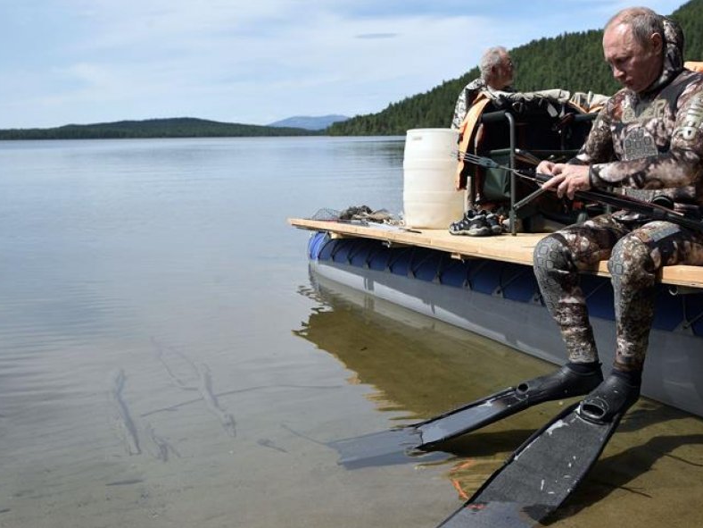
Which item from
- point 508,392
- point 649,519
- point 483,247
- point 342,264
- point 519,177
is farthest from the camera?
point 342,264

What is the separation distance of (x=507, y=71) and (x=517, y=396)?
13.5 feet

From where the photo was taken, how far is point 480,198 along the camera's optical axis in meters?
7.82

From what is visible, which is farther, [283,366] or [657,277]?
[283,366]

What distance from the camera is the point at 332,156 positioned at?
2296 inches

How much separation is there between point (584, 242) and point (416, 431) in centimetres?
154

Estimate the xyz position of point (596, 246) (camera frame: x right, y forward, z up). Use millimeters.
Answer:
(1325, 4700, 97)

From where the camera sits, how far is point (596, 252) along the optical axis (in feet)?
15.4

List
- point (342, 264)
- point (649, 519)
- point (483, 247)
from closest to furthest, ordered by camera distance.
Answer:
point (649, 519)
point (483, 247)
point (342, 264)

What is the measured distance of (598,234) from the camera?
4747 mm

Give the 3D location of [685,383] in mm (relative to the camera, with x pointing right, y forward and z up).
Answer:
(1985, 5154, -710)

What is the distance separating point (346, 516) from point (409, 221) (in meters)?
4.64

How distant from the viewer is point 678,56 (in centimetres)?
448

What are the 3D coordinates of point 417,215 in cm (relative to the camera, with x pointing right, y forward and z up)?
(64, 843, 47)

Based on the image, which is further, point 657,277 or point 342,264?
point 342,264

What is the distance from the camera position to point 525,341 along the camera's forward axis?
22.4 ft

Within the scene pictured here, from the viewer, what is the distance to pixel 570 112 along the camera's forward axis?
24.8 ft

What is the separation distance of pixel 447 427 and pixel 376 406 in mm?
1022

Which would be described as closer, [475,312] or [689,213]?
[689,213]

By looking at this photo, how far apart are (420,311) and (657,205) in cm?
419

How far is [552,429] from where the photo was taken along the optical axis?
14.4ft

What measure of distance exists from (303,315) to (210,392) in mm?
2763

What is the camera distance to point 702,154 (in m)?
4.22
